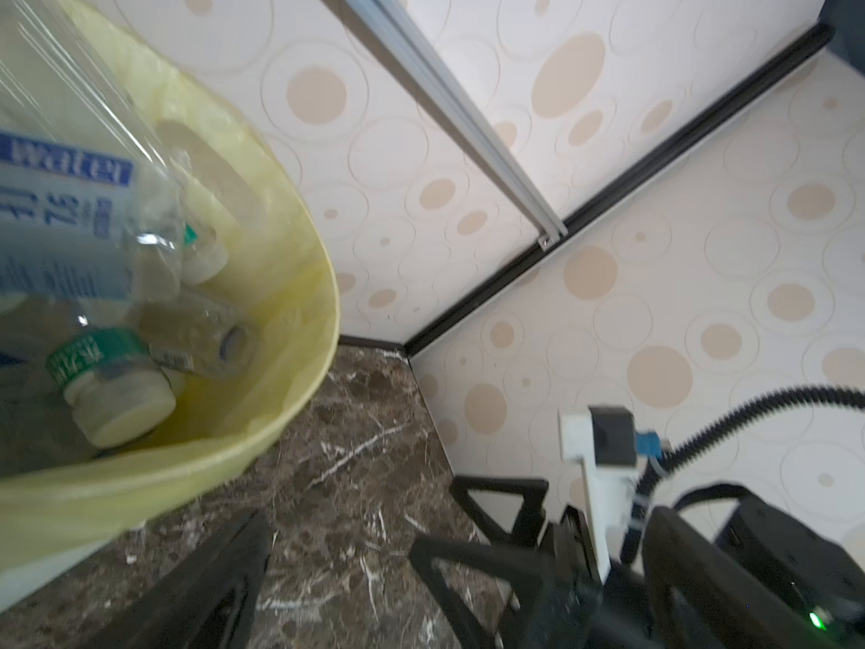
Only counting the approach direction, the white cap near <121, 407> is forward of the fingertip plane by 9.5 centimeters.
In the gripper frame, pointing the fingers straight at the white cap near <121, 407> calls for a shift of 17.0 centimeters to the left and 4.2 centimeters down.
